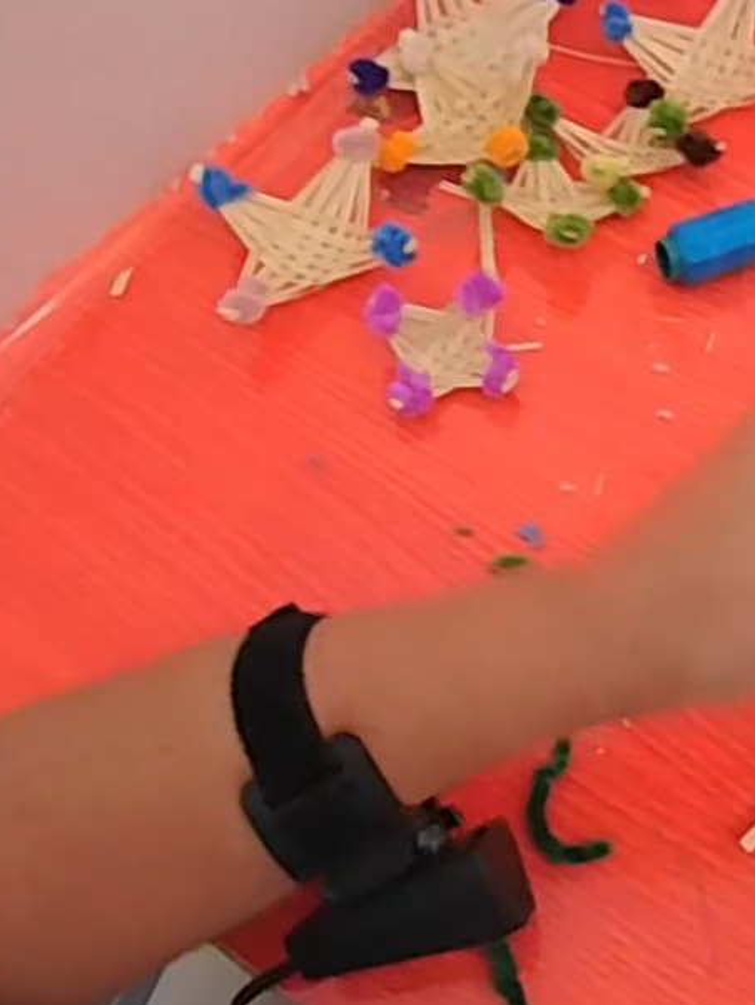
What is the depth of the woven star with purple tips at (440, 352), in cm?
46.0
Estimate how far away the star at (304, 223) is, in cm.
48.6
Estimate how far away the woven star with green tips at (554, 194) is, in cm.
49.5
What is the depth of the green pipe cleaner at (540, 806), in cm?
38.0
